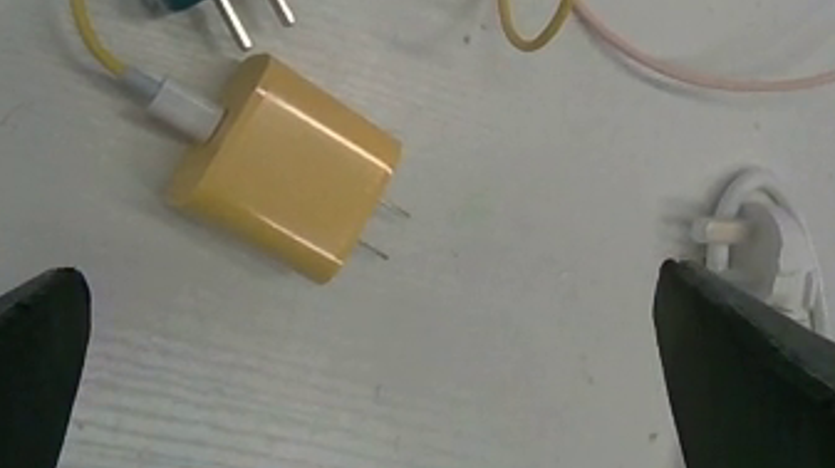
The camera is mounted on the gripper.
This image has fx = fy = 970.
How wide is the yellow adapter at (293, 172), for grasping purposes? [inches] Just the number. 1.6
